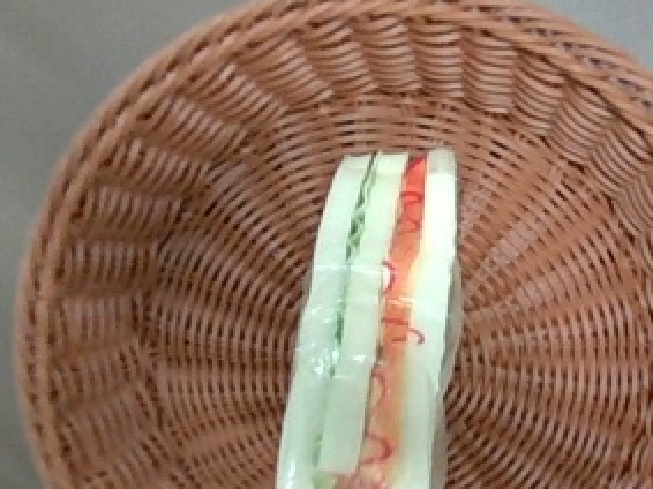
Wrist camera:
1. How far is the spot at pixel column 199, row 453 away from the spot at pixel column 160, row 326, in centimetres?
About 5.9cm.
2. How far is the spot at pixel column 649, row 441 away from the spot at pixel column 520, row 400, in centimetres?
About 5.8cm.
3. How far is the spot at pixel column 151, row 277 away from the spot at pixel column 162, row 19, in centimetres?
About 10.8cm.
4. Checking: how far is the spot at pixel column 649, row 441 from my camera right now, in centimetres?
About 35.9cm.
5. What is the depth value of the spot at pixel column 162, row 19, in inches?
About 15.6in.
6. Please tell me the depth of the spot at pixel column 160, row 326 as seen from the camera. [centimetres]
About 39.8cm.
